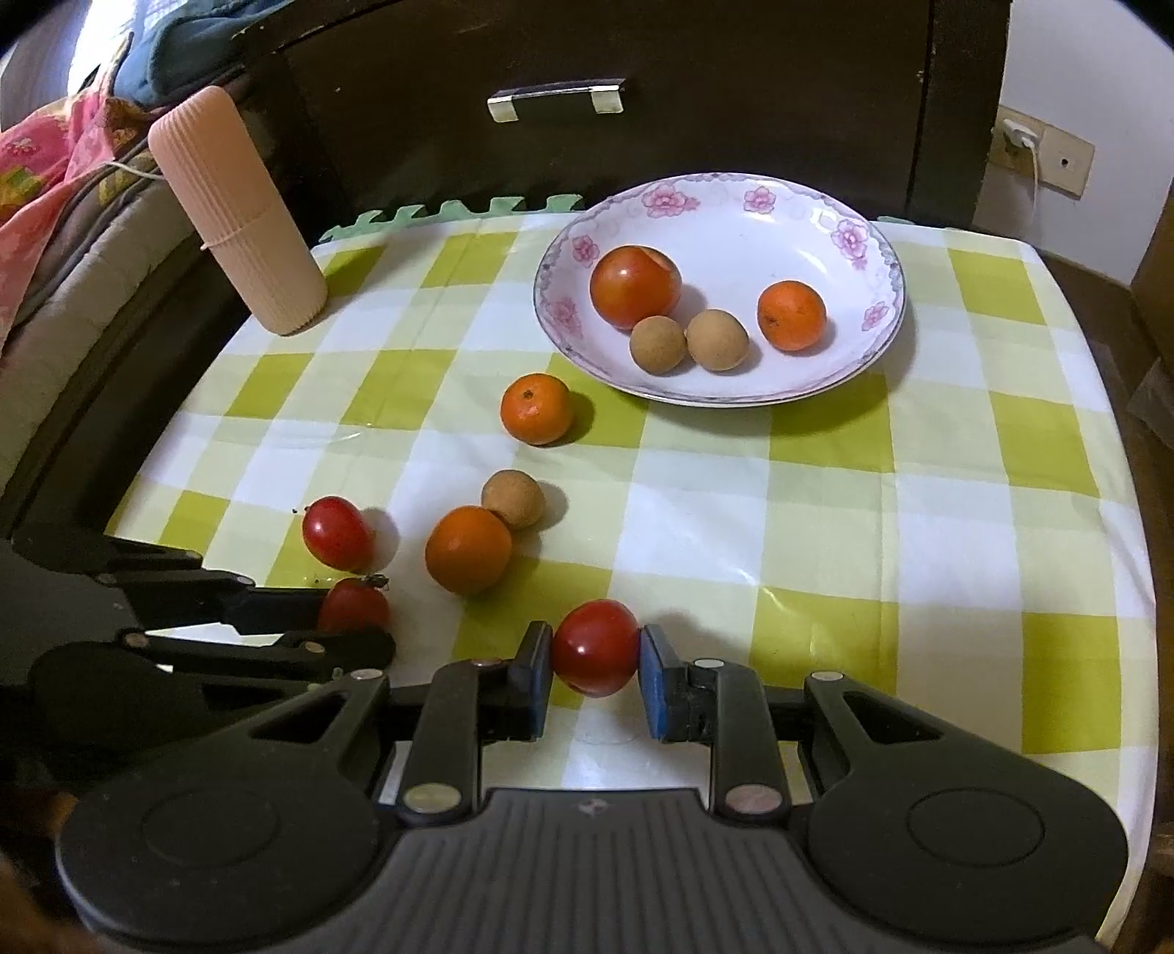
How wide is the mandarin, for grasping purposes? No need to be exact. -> 3 cm.
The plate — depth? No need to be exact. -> 20 cm.
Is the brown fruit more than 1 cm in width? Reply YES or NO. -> YES.
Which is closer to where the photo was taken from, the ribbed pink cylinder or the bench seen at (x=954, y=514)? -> The bench.
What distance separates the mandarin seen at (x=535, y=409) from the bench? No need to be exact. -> 19 cm.
